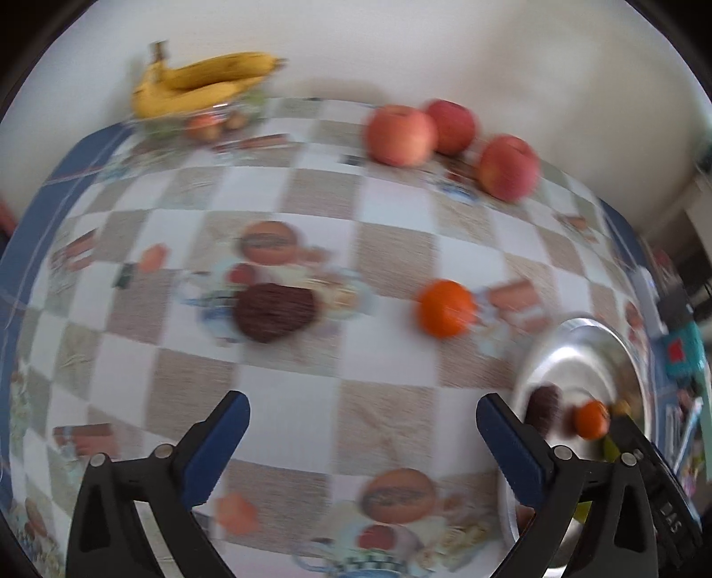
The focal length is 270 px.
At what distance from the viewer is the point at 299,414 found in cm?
15.6

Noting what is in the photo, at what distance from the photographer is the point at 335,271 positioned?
0.195 m

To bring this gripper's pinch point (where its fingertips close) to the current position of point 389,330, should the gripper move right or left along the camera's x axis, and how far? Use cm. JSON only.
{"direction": "right", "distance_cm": 2.0}

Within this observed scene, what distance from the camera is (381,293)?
0.637 feet

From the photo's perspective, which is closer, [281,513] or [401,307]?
[281,513]

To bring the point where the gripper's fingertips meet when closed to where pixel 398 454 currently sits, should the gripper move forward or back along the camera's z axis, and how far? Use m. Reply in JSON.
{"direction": "forward", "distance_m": 0.024}

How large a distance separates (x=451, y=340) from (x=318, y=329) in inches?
3.69

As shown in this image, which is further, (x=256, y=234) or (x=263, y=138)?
(x=263, y=138)

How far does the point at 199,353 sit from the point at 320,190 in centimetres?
16.4

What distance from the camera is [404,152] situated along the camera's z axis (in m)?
0.227

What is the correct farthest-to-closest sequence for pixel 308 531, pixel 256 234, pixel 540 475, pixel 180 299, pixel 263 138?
pixel 263 138 > pixel 256 234 > pixel 180 299 > pixel 308 531 > pixel 540 475

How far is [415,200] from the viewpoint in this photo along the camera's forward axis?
0.231 metres

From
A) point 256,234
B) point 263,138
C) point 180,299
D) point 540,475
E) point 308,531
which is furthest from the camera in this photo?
point 263,138

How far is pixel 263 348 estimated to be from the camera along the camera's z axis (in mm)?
169

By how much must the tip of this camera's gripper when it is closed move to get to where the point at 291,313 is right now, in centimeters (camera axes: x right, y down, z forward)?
(-4.0, -3.4, 2.6)

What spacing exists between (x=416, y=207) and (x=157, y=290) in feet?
0.746

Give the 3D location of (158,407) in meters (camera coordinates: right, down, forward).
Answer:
(-0.136, 0.064, 0.139)

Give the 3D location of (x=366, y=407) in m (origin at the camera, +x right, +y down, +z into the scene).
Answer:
(0.004, 0.059, 0.164)

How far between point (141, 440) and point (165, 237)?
16.3cm

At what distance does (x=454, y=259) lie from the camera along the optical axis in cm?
21.1

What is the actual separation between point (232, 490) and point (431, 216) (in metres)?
0.259

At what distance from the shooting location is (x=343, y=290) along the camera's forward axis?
191 millimetres

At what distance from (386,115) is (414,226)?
11.9 cm

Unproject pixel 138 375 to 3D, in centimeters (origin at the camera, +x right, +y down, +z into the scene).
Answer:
(-15.8, 4.5, 14.4)

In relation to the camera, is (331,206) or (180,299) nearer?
(180,299)

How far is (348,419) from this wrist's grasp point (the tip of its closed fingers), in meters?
0.043

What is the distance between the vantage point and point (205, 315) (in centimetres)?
16.9
